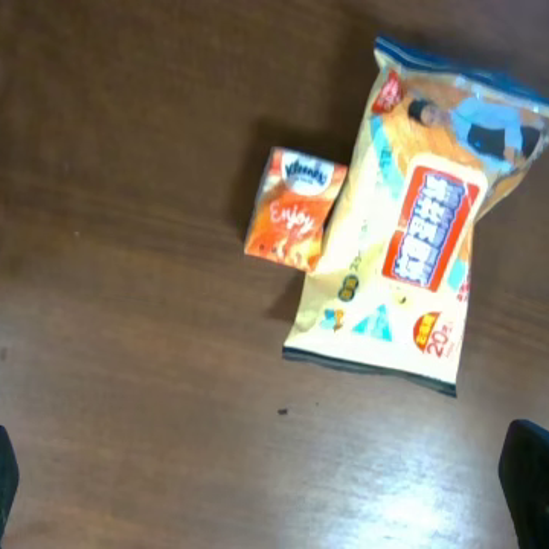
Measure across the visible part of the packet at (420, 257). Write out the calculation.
Real size ≈ 20.7 cm
Edges: (386, 371), (477, 72)
Size in the image = sqrt((477 - 386)^2 + (371 - 72)^2) = 313 px
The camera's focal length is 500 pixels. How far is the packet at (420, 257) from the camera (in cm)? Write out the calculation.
Depth = focal length * real size / size in the image = 500 * 20.7 / 313 = 33.1 cm
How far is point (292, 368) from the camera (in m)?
0.383
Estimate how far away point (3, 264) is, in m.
0.351
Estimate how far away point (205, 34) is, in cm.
33.0
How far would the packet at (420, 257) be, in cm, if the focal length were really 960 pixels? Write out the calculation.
Depth = focal length * real size / size in the image = 960 * 20.7 / 313 = 63.5 cm
